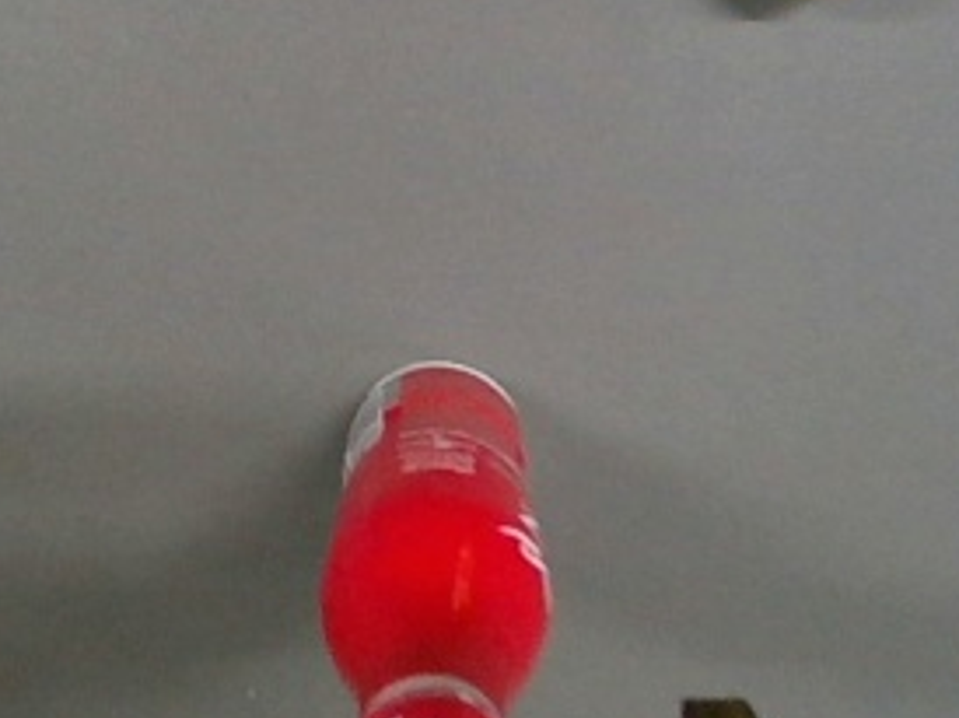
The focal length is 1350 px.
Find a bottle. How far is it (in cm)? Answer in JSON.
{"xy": [432, 593], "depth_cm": 25.7}
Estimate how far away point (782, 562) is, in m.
0.404
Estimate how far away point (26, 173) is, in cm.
38.9
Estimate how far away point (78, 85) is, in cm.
38.4
